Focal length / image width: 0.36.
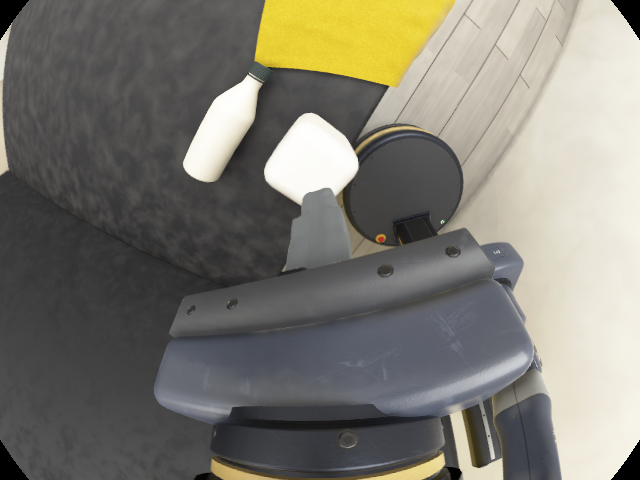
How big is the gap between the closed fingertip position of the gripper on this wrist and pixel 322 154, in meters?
0.093

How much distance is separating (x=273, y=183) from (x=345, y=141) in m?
0.106

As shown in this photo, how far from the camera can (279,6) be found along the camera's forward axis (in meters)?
0.194

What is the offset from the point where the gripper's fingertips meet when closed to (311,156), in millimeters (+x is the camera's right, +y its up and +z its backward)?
(-10, 60, -70)

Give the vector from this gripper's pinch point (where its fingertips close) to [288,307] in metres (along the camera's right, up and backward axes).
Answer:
(-0.010, -0.045, 0.092)

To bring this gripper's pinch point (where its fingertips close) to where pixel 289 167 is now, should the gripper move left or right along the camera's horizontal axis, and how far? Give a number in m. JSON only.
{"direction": "left", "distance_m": 0.033}

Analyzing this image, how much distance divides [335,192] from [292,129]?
86 mm

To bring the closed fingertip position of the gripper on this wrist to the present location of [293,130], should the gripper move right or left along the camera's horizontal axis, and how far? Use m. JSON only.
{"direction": "left", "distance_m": 0.028}

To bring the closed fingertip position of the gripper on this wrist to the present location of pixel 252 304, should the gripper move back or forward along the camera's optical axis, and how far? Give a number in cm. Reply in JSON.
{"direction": "back", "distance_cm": 8.6}

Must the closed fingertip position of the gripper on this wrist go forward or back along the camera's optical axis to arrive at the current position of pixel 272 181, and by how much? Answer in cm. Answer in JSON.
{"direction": "forward", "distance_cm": 9.0}

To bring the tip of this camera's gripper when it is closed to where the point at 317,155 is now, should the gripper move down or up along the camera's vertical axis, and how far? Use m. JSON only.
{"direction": "up", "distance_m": 0.061}

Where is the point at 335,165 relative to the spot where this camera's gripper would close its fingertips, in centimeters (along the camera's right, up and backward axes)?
(1.6, 5.3, -7.6)

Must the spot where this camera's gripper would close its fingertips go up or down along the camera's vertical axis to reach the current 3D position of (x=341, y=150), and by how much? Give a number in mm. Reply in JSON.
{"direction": "up", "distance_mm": 69}

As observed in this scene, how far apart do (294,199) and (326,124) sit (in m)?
0.112

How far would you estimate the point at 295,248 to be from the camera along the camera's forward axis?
0.342 ft

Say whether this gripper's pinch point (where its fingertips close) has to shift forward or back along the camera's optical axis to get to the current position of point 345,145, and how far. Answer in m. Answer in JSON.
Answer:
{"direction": "forward", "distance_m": 0.085}

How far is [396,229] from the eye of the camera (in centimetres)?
101.2

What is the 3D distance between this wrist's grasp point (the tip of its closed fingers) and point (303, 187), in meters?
0.099

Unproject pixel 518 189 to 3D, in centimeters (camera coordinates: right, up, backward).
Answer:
(105.7, 26.9, -86.4)

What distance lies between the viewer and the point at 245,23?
8.26 inches
